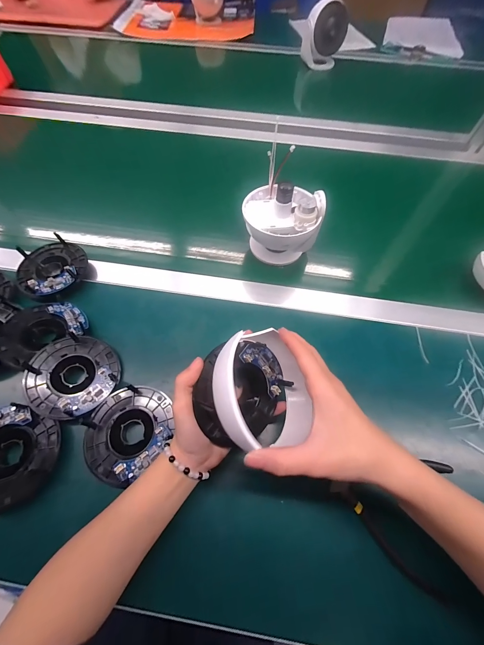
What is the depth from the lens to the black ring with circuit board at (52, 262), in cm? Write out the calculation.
Edge pixels: (16, 270), (87, 270)
Real size across the view ≈ 11.1 cm
Apparent size = 87 - 16 = 71 px
Focal length ≈ 260 px
Depth = focal length × real size / apparent size = 260 × 11.1 / 71 = 40.6 cm
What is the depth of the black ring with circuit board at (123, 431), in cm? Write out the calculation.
Edge pixels: (162, 392), (91, 472)
Real size across the view ≈ 12.2 cm
Apparent size = √((162 - 91)² + (472 - 392)²) = 107 px
Depth = focal length × real size / apparent size = 260 × 12.2 / 107 = 29.6 cm
